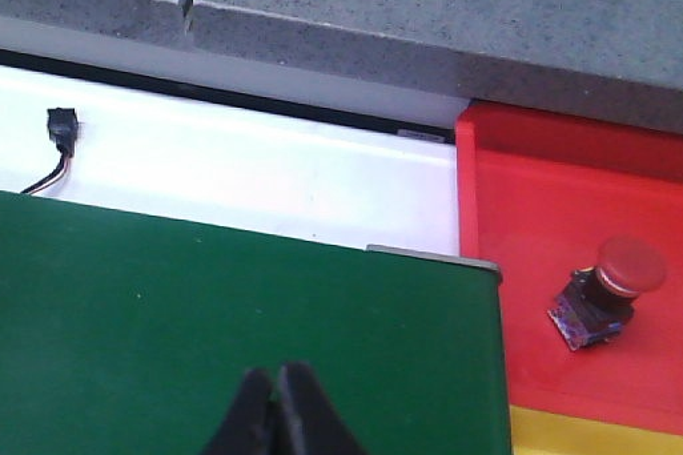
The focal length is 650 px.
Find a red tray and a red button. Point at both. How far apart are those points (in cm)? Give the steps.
Red tray: pixel (550, 184), depth ≈ 51.6 cm
Red button: pixel (633, 268), depth ≈ 37.4 cm
Offset in the image plane ≈ 6.1 cm
Depth offset = 51.6 - 37.4 = 14.2 cm
Total distance = √(offset in the image plane² + depth offset²) = √(6.1² + 14.2²) = 15.5 cm
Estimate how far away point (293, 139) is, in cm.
52.1
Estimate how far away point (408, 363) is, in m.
0.336
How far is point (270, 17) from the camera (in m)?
0.460
